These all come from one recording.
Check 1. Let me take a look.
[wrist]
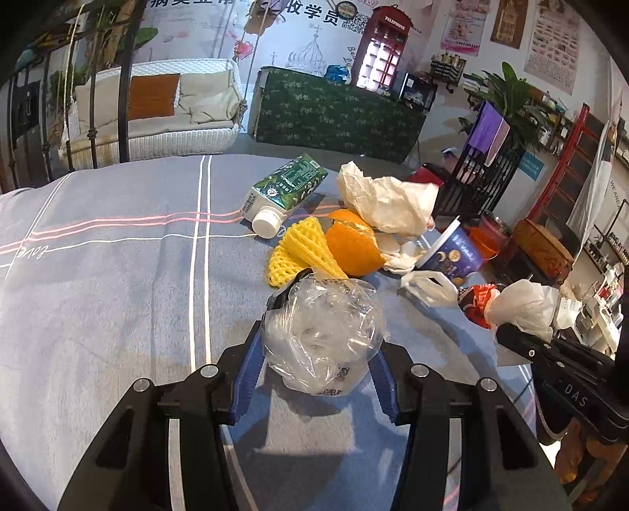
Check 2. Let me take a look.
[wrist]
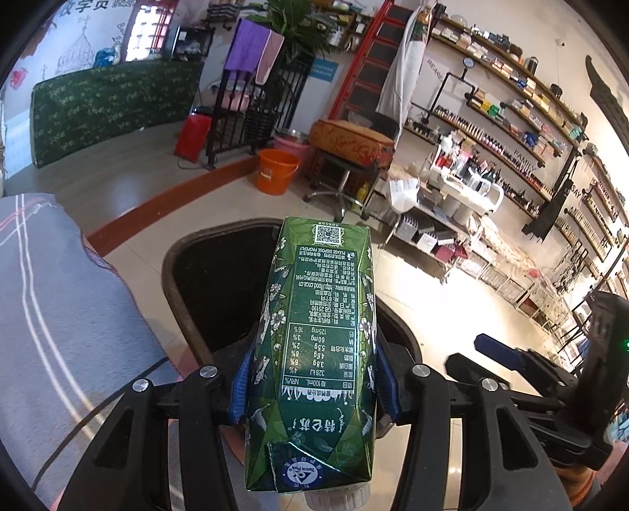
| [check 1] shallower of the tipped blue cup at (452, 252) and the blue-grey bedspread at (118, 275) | the blue-grey bedspread |
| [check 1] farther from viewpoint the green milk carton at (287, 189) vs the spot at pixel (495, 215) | the spot at pixel (495, 215) |
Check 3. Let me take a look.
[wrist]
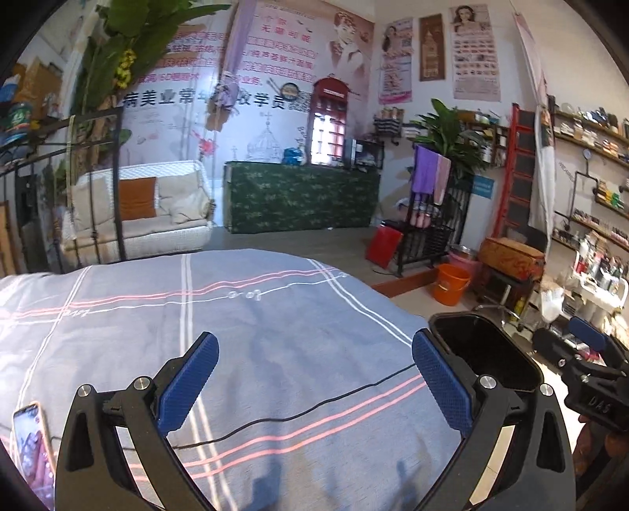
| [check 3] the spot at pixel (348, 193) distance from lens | 109 inches |
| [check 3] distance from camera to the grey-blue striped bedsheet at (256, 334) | 13 inches |
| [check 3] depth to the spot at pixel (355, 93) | 106 inches |
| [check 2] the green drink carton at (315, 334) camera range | 3 inches |
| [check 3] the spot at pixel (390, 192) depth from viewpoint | 113 inches |
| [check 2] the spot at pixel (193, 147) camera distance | 51 inches |
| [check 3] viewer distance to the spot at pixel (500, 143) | 59 inches |
